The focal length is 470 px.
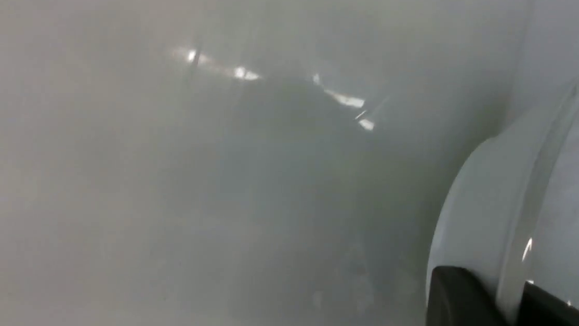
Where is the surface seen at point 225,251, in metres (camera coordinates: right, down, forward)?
(-0.025, 0.035, 0.183)

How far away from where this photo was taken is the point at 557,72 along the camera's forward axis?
25.1 cm

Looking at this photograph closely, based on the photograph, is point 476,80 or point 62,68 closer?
point 62,68

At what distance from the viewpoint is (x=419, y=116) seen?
230mm

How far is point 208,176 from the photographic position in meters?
0.178

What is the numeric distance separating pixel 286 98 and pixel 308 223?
54 millimetres

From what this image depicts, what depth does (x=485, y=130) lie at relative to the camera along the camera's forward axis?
257mm

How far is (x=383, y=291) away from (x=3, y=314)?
15.7 centimetres

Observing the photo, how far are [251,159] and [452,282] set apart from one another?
0.101m

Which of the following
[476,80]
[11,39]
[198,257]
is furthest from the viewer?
[476,80]

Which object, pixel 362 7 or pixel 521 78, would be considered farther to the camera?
pixel 521 78

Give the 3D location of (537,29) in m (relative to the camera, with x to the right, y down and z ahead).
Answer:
(0.140, -0.075, 0.265)

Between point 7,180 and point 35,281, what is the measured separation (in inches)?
1.30

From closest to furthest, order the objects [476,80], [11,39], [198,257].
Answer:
[11,39], [198,257], [476,80]

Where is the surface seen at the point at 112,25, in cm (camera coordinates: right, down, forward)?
(-5.8, -4.5, 15.9)

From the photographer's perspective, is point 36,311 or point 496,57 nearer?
point 36,311

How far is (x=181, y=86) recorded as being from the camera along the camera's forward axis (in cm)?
17.1

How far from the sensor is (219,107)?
0.179 meters

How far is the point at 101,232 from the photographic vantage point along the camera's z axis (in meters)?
0.160

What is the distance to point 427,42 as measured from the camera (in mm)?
230

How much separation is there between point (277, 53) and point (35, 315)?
0.414 feet

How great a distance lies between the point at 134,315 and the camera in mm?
168

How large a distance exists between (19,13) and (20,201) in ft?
0.187
